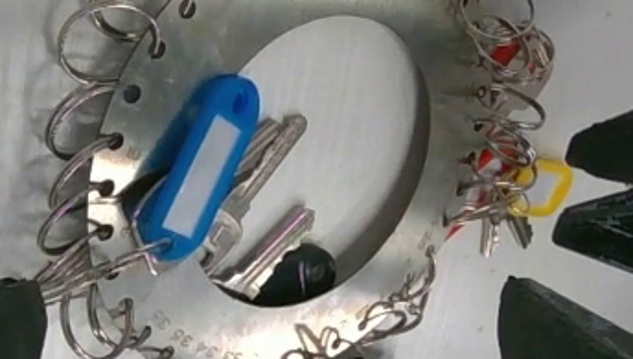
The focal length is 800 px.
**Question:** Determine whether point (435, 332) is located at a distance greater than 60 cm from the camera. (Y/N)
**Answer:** N

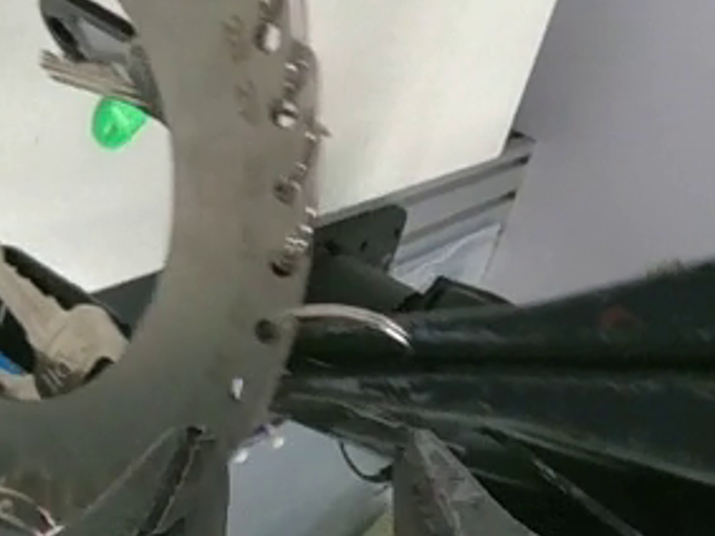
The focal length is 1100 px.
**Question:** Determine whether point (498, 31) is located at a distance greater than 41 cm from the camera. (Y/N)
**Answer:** Y

